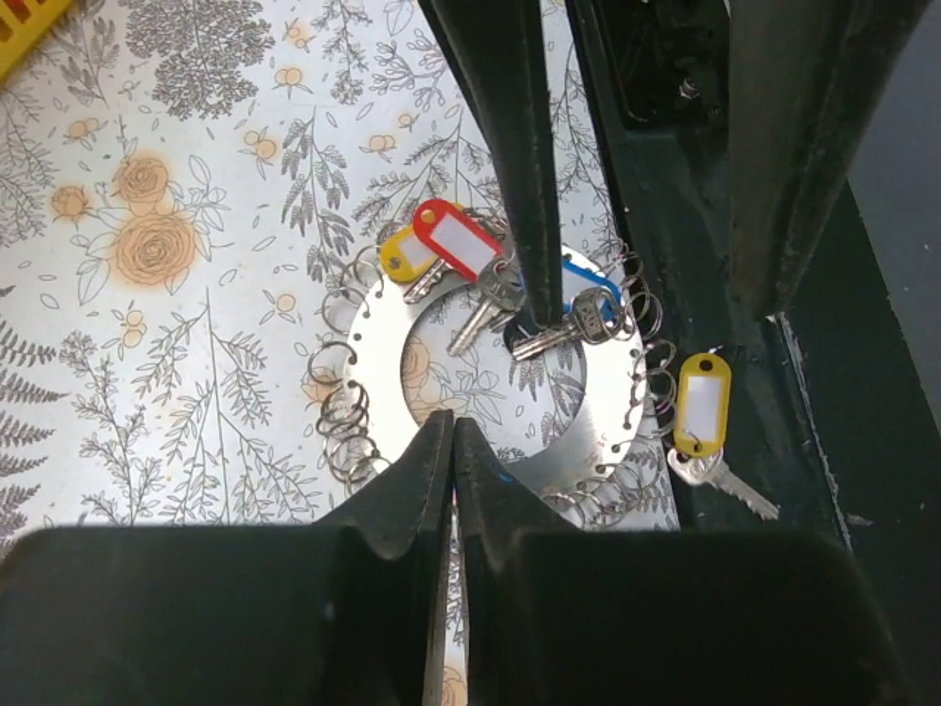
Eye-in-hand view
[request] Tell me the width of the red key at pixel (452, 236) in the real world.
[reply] 0.023 m
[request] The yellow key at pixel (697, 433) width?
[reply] 0.022 m
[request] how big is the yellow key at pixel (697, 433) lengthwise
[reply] 0.048 m
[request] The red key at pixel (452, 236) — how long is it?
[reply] 0.042 m
